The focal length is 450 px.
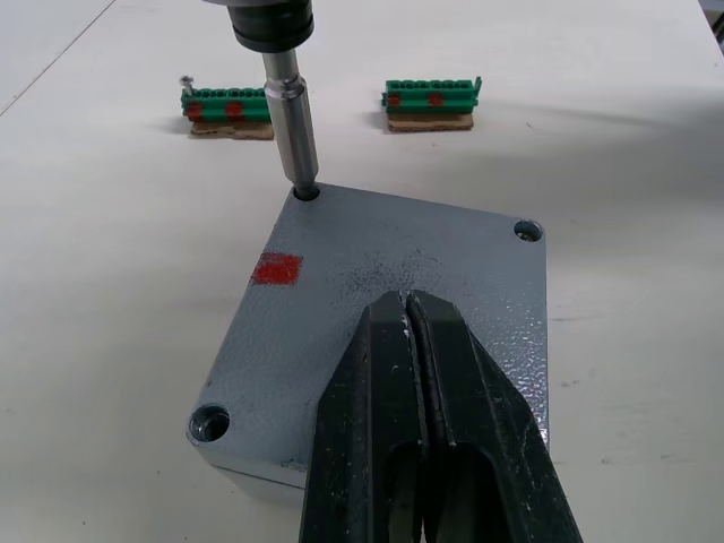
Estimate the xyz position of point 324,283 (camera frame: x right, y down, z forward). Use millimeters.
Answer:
(-9, 3, 107)

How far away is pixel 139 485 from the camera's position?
0.122m

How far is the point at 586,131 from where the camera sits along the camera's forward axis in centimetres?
22.0

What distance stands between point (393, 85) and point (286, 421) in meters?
0.174

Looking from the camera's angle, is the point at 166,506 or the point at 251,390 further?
the point at 166,506

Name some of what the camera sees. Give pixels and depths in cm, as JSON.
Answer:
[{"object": "lid", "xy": [360, 255], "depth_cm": 11.2}]

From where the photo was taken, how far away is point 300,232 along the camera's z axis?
0.115 m

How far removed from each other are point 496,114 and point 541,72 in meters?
0.050

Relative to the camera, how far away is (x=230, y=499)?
0.120 meters

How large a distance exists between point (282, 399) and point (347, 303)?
27 millimetres

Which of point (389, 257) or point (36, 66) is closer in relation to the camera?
point (389, 257)

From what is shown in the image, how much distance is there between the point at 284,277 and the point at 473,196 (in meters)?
0.115

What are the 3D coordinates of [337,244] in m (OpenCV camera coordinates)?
(-0.006, -0.006, 0.113)

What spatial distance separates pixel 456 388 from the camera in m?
0.064

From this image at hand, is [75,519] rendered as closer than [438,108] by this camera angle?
Yes

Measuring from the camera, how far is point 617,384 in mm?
145

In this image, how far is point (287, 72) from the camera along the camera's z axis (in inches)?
3.64

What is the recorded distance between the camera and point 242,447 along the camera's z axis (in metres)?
0.085
